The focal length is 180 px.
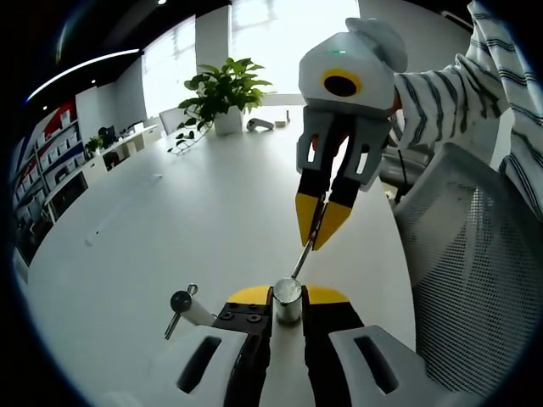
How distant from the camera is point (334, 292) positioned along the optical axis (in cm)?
9.4

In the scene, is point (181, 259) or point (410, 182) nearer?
point (181, 259)

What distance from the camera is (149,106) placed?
2536mm

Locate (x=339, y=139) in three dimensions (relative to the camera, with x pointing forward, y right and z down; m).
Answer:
(0.155, 0.053, -0.064)

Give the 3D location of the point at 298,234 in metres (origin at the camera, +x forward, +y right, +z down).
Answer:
(0.244, 0.020, 0.038)

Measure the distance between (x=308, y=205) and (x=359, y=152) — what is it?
65 mm

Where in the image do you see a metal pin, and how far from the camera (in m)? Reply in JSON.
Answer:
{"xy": [288, 300], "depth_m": 0.108}

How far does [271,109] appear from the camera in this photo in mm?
1340

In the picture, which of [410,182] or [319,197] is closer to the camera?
[319,197]

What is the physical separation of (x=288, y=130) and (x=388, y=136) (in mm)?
655

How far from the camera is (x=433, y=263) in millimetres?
181

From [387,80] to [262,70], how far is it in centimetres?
252.5

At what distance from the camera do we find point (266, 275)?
194mm

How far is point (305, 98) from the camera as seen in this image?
132mm

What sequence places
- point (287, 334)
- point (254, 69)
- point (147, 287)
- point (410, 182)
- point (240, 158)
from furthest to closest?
point (410, 182) > point (254, 69) > point (240, 158) > point (147, 287) > point (287, 334)

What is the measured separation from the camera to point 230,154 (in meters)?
0.506

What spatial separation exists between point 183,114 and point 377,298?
1.816m

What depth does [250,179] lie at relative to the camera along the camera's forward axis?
1.225ft
